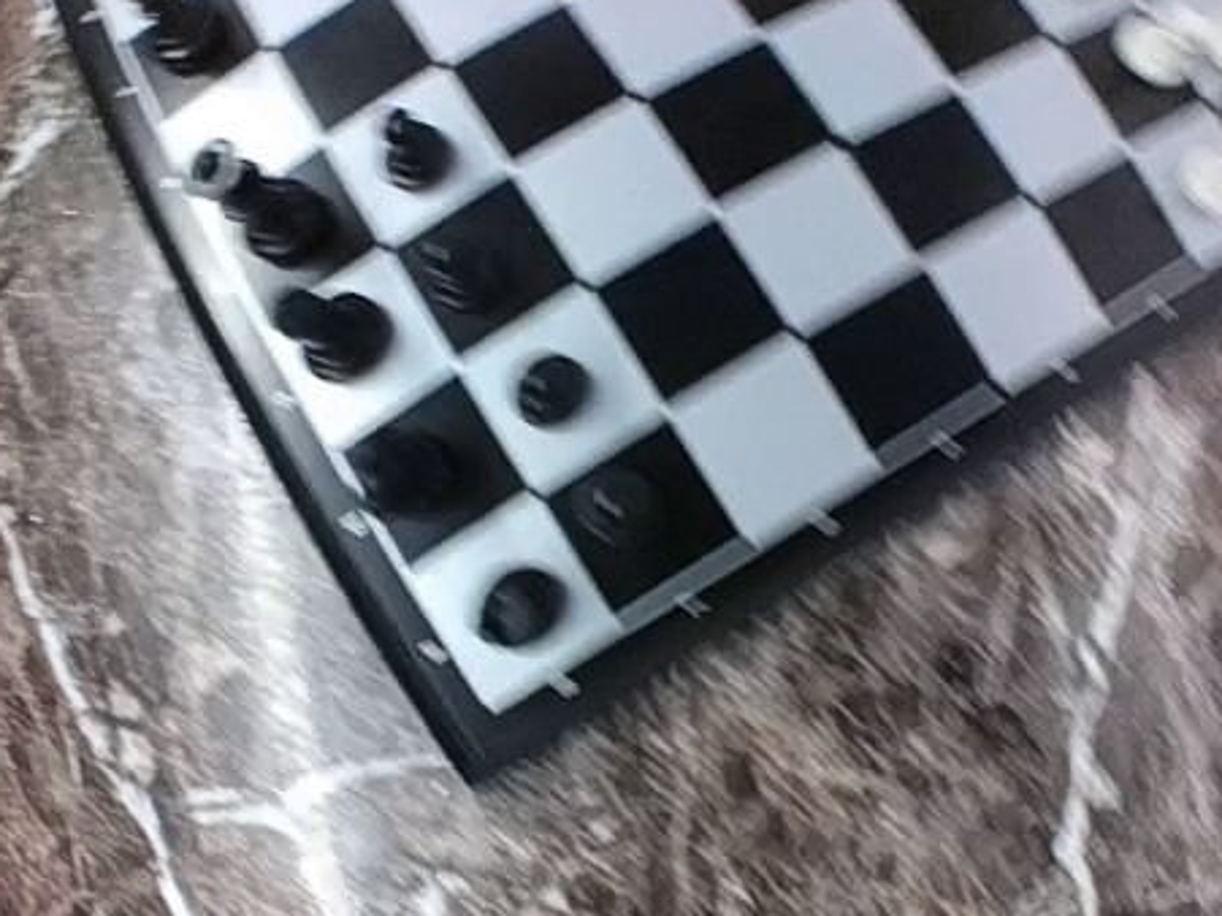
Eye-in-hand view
Can you measure the black pawn at (524, 602) to the black chessmen at (288, 220)?
A: 18.0 centimetres B: 9.6 centimetres
B
the depth at the black chessmen at (288, 220)?
A: 17.5 centimetres B: 8.8 centimetres
A
Do you know how wide the black pawn at (524, 602) is?
1.6 centimetres
